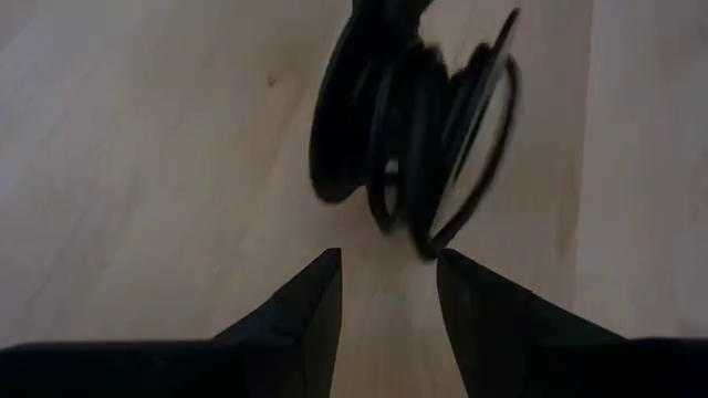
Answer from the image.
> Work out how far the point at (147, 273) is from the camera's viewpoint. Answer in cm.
Roughly 12.8 cm from the viewpoint.
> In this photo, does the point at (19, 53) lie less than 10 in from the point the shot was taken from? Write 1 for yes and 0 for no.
1
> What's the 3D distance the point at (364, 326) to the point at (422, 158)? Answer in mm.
Straight line: 67 mm.
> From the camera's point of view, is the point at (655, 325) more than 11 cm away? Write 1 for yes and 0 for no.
1
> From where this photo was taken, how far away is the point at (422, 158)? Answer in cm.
Its depth is about 9.8 cm.
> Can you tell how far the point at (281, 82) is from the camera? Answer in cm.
Maybe 16.2 cm.
